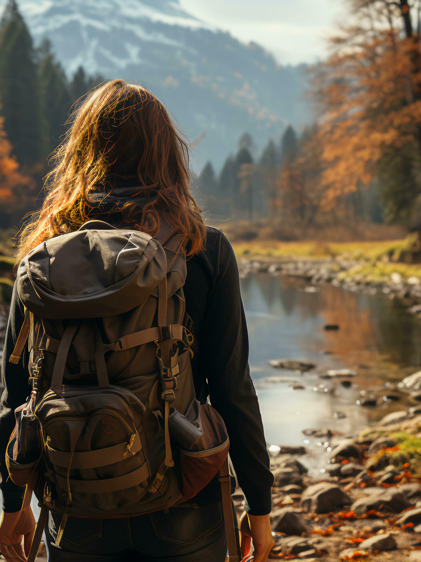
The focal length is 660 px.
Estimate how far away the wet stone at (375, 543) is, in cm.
414.1
